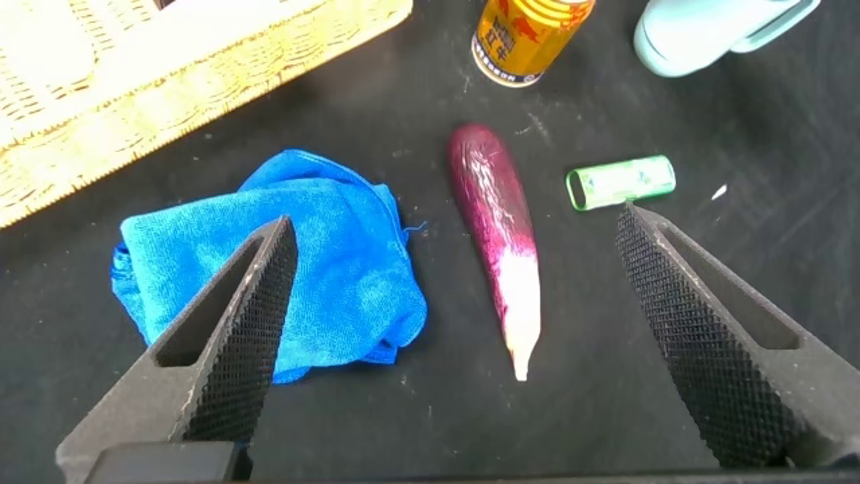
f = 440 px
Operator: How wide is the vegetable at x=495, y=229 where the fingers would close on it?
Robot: Something like 3.5 centimetres.
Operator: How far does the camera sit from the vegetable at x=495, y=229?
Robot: Maybe 27.9 centimetres.
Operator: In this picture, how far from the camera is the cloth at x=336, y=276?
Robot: It's 24.4 centimetres away.
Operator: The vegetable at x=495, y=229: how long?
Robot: It's about 15.1 centimetres long.
